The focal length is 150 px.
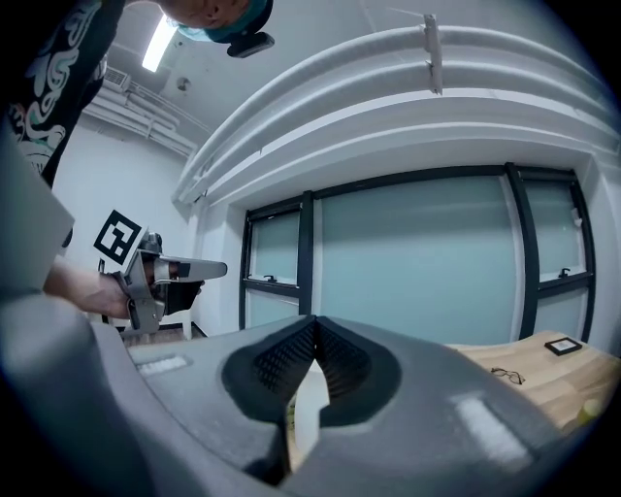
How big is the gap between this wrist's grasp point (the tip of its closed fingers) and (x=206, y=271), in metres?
0.166

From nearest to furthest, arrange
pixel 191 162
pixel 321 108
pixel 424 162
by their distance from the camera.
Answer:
pixel 321 108, pixel 424 162, pixel 191 162

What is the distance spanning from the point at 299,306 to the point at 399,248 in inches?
35.69

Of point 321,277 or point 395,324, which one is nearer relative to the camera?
point 395,324

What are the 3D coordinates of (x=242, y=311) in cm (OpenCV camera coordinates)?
(-87.0, 81.0, 161.7)

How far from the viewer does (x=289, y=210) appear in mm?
1441

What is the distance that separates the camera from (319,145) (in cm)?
99.2

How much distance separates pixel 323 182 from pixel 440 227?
94.7 cm

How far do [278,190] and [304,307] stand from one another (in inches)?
41.95

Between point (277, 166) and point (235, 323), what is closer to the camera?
point (277, 166)

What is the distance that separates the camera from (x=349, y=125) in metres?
0.808

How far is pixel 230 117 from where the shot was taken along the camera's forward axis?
73.5 centimetres

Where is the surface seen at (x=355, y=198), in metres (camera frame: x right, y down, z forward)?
(0.358, -0.393, 1.176)

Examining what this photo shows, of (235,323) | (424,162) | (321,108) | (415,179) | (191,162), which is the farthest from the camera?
(235,323)

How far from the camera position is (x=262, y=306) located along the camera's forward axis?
1534 mm

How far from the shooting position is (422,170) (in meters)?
0.861

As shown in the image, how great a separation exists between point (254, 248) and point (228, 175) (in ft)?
3.016

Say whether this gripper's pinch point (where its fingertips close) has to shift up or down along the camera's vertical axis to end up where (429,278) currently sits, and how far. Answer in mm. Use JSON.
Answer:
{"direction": "down", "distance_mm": 166}

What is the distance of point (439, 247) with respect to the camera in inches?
31.88

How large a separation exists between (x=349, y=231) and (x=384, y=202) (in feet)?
1.174

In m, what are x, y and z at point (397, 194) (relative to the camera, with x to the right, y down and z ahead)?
(0.645, -0.387, 1.002)

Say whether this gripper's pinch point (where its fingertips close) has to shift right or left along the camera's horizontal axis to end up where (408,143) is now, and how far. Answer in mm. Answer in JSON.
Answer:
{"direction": "right", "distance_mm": 568}

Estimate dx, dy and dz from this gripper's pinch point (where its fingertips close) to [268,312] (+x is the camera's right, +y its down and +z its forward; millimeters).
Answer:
(-477, 672, 1371)

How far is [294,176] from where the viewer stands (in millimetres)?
1087

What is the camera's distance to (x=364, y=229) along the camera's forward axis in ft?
3.620

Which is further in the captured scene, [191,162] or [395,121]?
[191,162]

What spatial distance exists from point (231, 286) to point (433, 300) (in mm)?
1930
